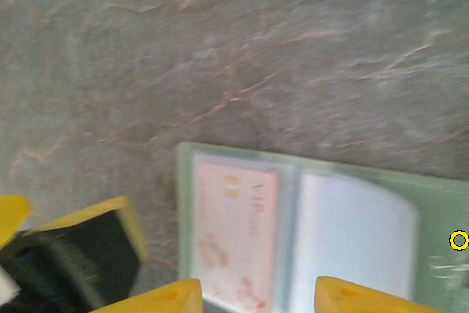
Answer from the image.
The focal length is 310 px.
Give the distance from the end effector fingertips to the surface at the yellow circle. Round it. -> 9 cm in a straight line.
